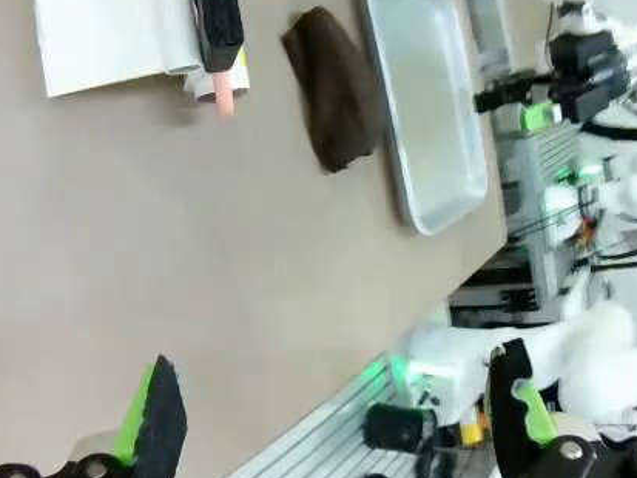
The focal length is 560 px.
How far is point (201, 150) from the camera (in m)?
0.467
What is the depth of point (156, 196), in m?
0.427
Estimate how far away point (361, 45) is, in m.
0.687
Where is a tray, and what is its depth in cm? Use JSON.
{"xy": [415, 31], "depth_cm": 81.7}
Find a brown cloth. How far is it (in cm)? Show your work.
Location: (340, 84)
Endpoints: (314, 8), (358, 156)
Span in pixels = sqrt((358 - 314)**2 + (156 - 8)**2) = 154 px
Real span ~ 16.4 cm
Distance = focal length * real span / span in pixels = 560 * 16.4 / 154 = 59.6 cm
